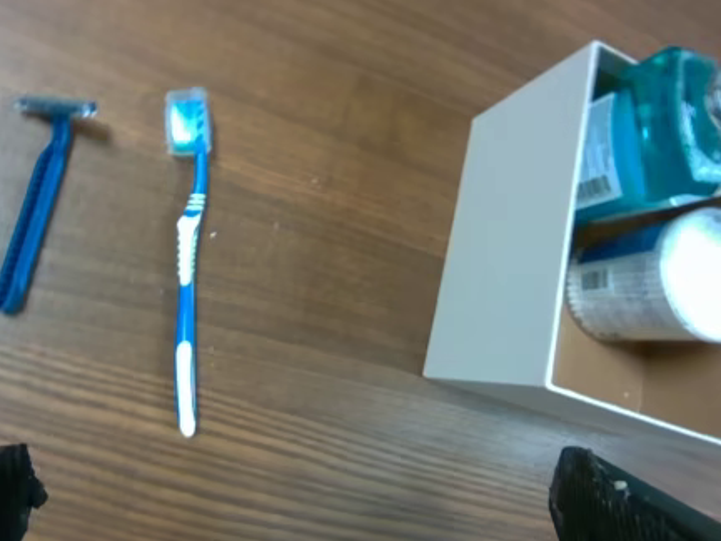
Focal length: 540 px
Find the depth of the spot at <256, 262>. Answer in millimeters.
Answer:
Close to 307 millimeters.
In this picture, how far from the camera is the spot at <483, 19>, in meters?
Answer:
Around 0.408 meters.
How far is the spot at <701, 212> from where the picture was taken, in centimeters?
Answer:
Approximately 34.4 centimeters.
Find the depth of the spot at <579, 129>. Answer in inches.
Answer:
11.1 inches or so.
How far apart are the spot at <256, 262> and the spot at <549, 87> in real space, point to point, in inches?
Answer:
Looks like 7.5 inches.
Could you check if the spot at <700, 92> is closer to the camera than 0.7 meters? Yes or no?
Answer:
yes
